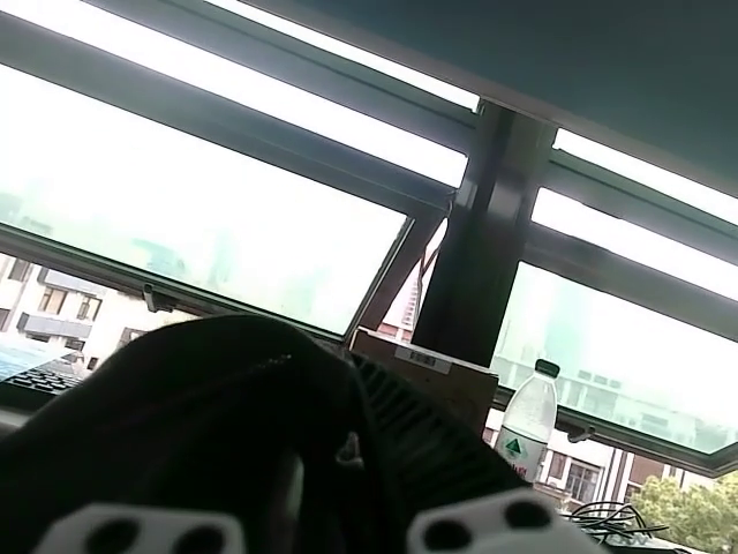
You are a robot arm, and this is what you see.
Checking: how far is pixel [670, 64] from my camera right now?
Pixel [670, 64] has a depth from the camera of 38.7 centimeters.

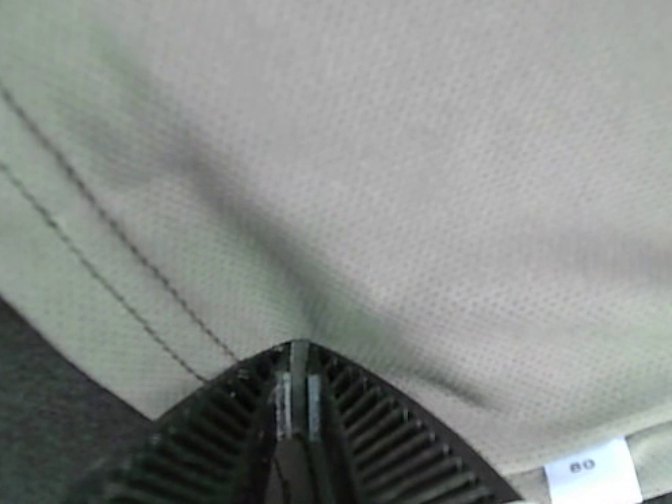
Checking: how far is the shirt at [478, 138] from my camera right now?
The shirt at [478, 138] has a depth from the camera of 14.9 centimeters.

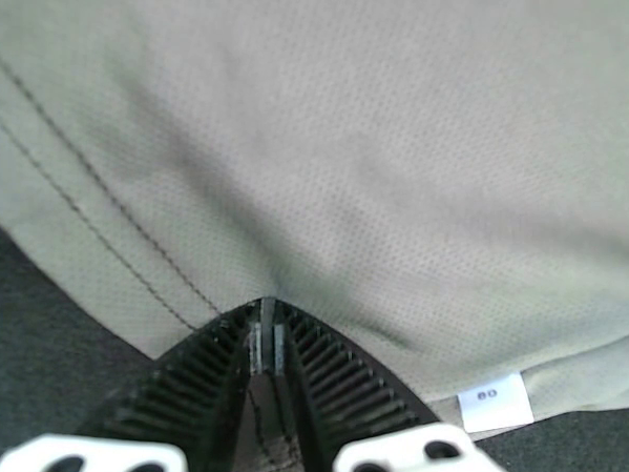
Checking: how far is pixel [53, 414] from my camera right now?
Pixel [53, 414] has a depth from the camera of 14.3 centimeters.

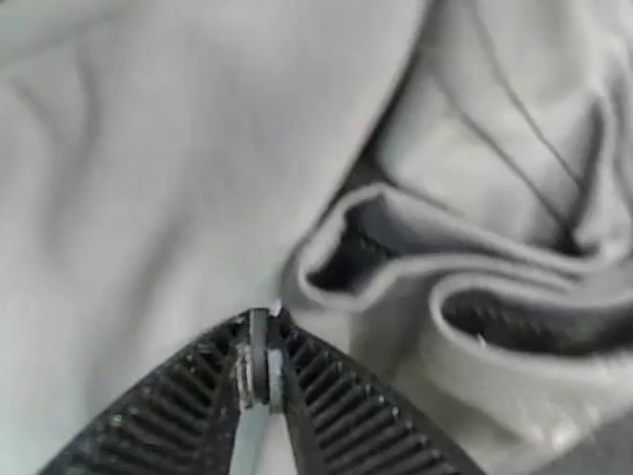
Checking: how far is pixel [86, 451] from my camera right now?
Pixel [86, 451] has a depth from the camera of 9.3 centimeters.

